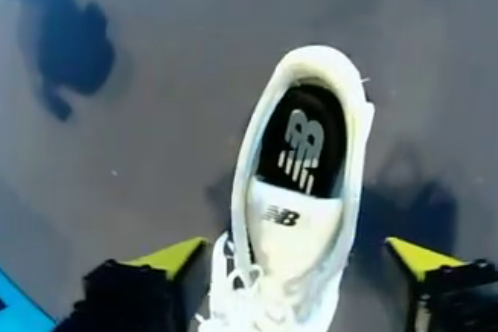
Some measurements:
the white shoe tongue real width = 5.2 centimetres
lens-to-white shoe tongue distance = 17.9 centimetres
